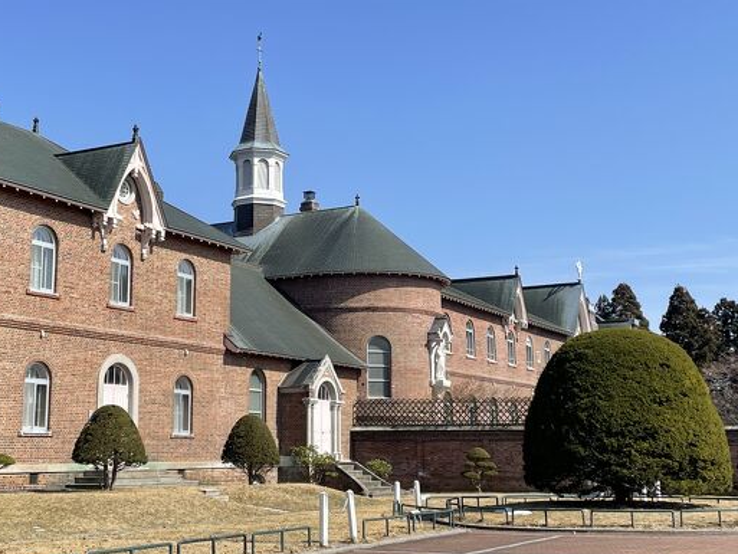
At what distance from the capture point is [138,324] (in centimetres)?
3003

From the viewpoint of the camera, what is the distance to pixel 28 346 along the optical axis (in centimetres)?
2605

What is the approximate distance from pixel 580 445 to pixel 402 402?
16.1 metres

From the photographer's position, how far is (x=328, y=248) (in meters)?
44.5

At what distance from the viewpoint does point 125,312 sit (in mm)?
29581

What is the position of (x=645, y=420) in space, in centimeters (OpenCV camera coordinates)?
(676, 352, 2531)

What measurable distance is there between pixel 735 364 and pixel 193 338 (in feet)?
190

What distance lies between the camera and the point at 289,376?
3737 centimetres

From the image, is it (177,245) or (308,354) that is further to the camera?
(308,354)

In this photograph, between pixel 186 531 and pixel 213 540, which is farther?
pixel 186 531

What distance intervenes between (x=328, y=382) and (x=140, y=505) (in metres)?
15.3

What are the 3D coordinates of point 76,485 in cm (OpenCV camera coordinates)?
(-763, 545, 2648)

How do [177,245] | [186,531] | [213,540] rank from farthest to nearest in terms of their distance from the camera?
[177,245], [186,531], [213,540]

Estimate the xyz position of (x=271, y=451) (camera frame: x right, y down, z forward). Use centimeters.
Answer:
(-318, 566, 3318)

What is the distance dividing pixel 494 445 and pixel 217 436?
11159mm

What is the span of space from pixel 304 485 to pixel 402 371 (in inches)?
446

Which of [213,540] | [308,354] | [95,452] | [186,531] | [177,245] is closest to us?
[213,540]

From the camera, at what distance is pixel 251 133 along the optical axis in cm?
5434

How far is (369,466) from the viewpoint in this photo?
38618 mm

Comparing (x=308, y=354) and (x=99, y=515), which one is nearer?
(x=99, y=515)

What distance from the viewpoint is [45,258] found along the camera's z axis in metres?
26.9

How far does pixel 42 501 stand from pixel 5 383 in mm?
3965

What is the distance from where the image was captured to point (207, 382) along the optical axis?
33.0 metres
